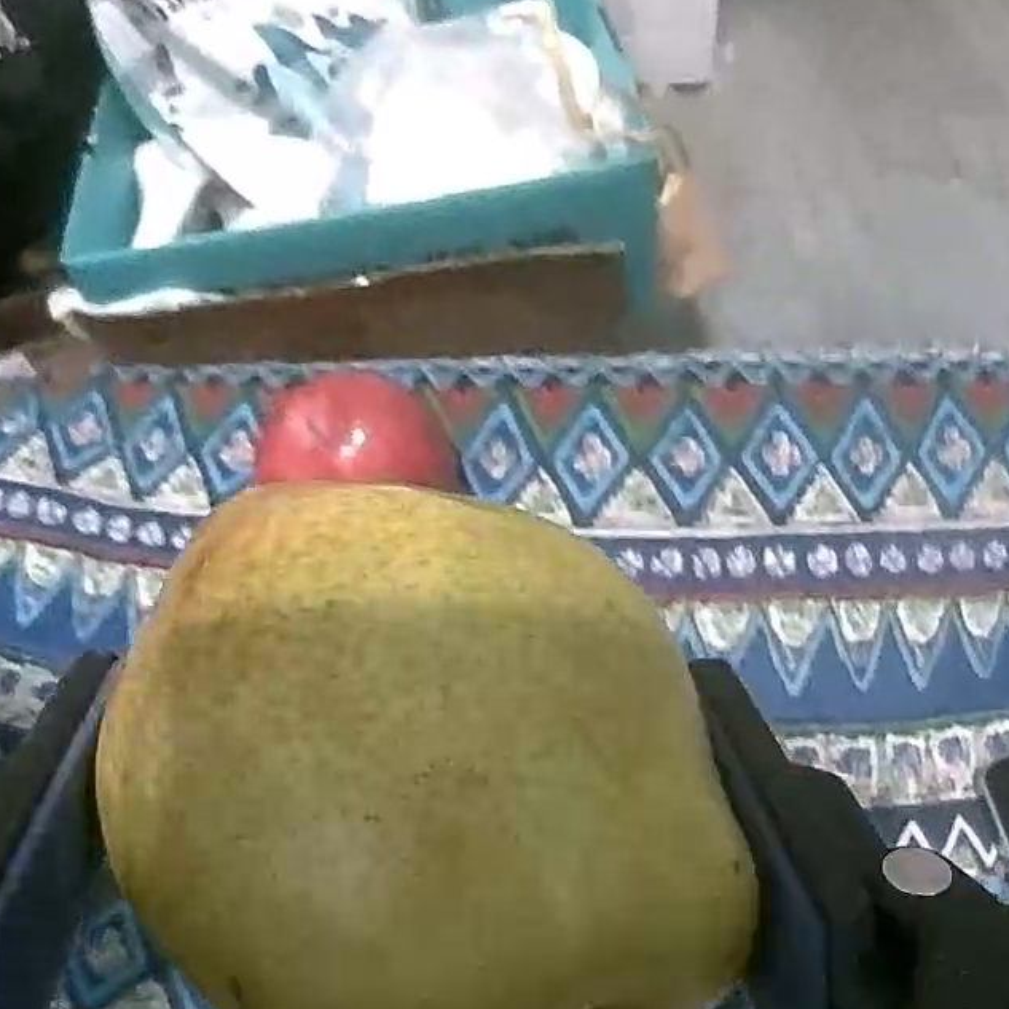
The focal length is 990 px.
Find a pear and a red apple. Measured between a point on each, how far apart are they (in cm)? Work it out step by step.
Pear: at (408, 793), depth: about 7.8 cm
Red apple: at (338, 426), depth: about 33.2 cm
Difference across the image: about 3.7 cm
Depth difference = 33.2 - 7.8 = 25.4 cm
Straight-line distance = sqrt(difference across the image^2 + depth difference^2) = sqrt(3.7^2 + 25.4^2) = 25.7 cm
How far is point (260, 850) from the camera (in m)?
0.079
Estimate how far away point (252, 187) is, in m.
0.588
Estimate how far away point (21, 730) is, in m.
0.330
